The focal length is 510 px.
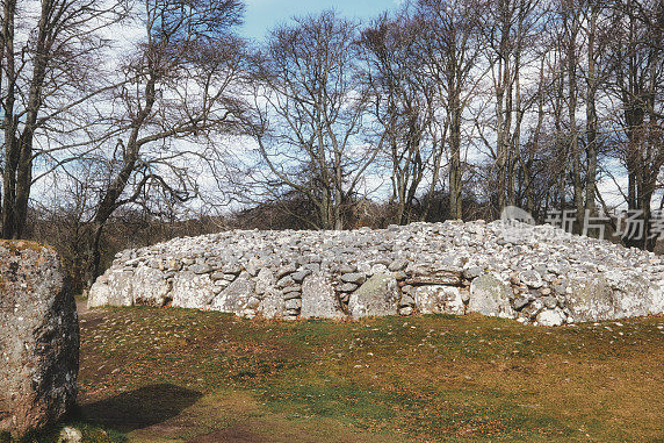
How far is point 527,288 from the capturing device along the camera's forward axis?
11.3m

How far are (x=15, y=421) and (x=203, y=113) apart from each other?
1263 cm

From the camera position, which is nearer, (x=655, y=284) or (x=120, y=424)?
(x=120, y=424)

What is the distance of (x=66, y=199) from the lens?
63.3 ft

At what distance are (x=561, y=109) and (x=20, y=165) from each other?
2189 centimetres

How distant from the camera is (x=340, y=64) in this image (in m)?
25.8

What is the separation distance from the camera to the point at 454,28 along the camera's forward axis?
2458 centimetres

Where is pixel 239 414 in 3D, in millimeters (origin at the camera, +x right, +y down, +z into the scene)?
(-1232, 2552, 6612)

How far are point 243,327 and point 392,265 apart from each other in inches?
147

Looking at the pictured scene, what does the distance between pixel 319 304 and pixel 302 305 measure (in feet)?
1.48

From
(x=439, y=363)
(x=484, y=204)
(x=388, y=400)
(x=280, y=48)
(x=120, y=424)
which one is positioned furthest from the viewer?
(x=484, y=204)

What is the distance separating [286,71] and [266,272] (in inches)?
643

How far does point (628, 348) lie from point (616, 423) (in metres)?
3.32

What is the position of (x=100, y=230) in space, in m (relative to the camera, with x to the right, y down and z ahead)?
(-8.63, 0.34, 18.21)

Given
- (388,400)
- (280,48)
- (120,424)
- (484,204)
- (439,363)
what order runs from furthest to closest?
(484,204), (280,48), (439,363), (388,400), (120,424)

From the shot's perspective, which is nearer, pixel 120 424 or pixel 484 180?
pixel 120 424

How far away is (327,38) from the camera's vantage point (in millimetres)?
25568

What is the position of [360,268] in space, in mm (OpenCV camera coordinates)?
(653, 1112, 12192)

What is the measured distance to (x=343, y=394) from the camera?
7601 millimetres

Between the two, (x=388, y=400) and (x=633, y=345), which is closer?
(x=388, y=400)

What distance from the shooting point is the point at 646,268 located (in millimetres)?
13313

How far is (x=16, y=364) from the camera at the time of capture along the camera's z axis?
475 centimetres

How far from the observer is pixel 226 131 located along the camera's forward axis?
16187 millimetres
